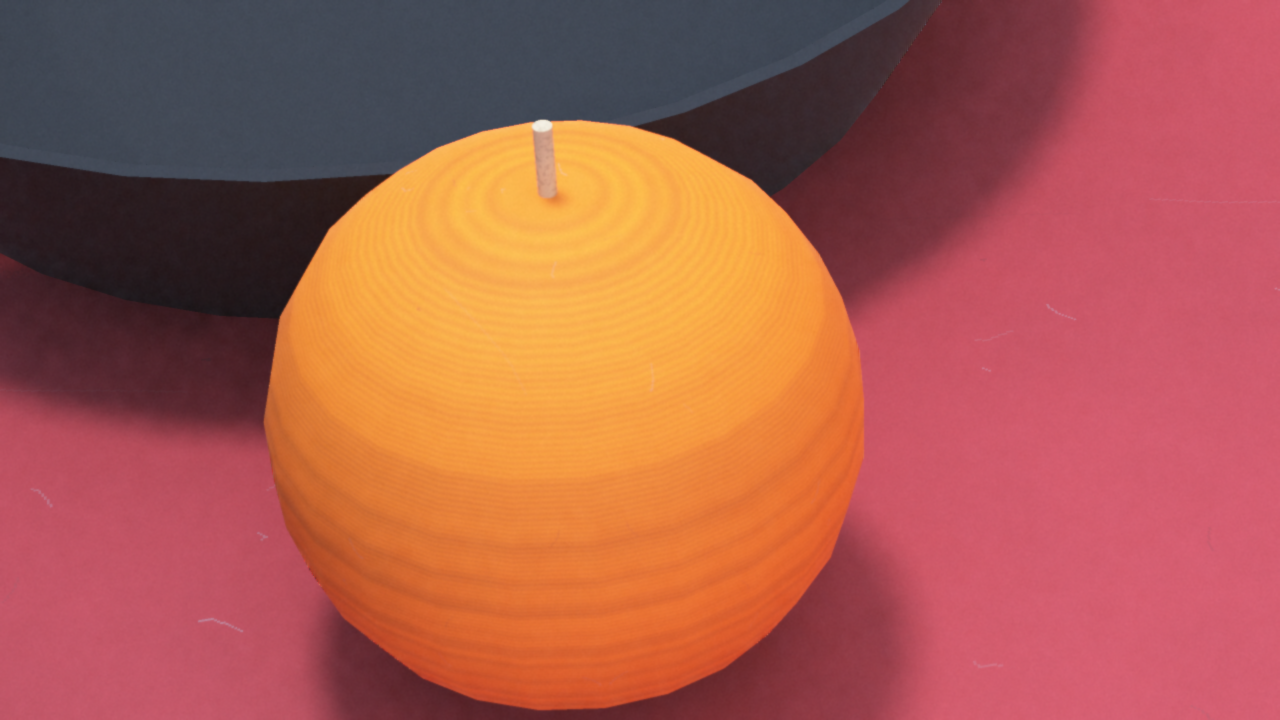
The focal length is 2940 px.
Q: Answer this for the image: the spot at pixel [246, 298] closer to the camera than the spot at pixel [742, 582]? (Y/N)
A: N.
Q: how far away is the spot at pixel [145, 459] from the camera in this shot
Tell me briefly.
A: 0.446 metres from the camera.
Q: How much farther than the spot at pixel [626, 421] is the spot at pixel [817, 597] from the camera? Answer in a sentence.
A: The spot at pixel [817, 597] is 0.062 metres farther back.
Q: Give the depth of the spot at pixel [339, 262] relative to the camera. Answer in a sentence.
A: It's about 0.375 metres away.
